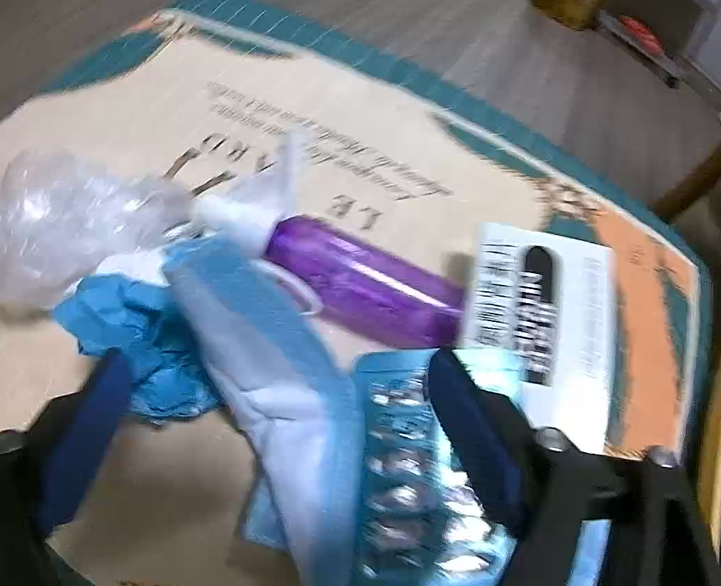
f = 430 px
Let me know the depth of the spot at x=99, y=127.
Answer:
21 centimetres.
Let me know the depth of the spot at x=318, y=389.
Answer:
15 centimetres.
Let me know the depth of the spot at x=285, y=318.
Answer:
13 centimetres.
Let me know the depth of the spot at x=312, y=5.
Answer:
72 centimetres.
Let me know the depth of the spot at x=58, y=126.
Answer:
21 centimetres.
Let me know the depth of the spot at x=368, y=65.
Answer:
28 centimetres.
